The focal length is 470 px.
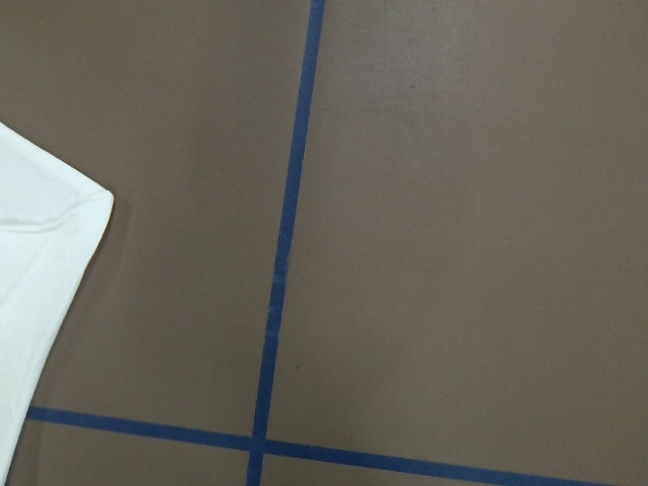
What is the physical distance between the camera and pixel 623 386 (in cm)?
32.1

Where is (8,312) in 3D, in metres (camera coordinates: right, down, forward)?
(-0.228, 0.051, 0.336)

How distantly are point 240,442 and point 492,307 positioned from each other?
20.0cm

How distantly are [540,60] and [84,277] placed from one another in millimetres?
363

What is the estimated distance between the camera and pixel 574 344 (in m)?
0.32

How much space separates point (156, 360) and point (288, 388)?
0.315 ft

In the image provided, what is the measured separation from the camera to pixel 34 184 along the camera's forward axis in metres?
0.34

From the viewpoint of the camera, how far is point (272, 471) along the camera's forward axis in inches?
12.87

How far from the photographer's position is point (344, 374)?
32.8 cm

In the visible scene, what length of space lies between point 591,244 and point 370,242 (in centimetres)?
15.4

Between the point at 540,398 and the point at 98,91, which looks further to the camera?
the point at 98,91

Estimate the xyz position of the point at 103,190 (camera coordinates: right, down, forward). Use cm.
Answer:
(-16.0, -3.7, 33.8)

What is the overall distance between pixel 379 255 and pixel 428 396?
0.340ft

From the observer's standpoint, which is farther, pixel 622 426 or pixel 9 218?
pixel 9 218

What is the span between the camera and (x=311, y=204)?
33.4cm

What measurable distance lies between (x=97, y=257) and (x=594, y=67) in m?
0.38

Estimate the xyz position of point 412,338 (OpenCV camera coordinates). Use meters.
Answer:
(0.061, 0.068, 0.328)

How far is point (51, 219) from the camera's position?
340mm

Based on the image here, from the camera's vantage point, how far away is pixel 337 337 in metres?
0.33

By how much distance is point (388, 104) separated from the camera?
1.100ft
